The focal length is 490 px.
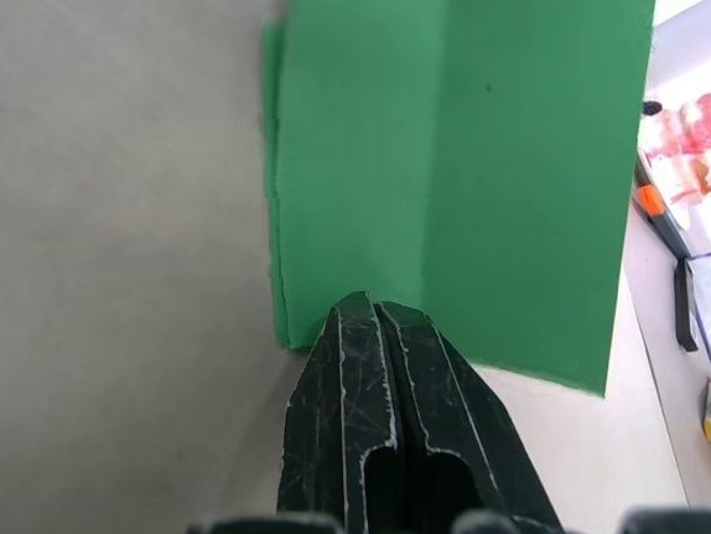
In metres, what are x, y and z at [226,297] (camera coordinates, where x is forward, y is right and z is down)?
(0.087, -0.023, 0.006)

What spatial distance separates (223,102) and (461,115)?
0.196 ft

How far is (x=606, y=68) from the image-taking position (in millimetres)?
124

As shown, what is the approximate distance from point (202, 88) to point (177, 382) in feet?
0.177

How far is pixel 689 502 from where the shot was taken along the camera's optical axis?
0.254 meters

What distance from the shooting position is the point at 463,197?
11.6 cm

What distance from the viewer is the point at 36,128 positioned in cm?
6.9

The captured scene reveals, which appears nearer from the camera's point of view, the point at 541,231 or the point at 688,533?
the point at 688,533

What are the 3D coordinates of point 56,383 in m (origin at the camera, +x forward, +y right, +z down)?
(0.067, -0.042, 0.016)

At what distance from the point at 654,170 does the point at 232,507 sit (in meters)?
0.435

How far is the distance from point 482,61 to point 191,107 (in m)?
0.074

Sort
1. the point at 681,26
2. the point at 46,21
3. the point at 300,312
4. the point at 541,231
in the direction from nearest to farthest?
the point at 46,21 < the point at 300,312 < the point at 541,231 < the point at 681,26

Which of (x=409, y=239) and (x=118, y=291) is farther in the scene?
(x=409, y=239)

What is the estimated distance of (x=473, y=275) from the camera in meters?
0.117

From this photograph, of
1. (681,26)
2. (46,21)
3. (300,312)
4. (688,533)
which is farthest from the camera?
(681,26)

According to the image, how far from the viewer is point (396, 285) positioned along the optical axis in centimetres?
11.1

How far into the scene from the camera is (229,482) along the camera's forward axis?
8.0 centimetres

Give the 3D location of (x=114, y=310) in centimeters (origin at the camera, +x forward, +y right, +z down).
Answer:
(7.3, -3.7, 0.7)

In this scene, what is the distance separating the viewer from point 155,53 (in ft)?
0.279

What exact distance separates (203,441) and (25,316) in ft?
0.108

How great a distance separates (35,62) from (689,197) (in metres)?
0.474

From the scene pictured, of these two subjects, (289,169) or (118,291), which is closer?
(118,291)

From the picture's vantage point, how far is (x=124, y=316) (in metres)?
0.074
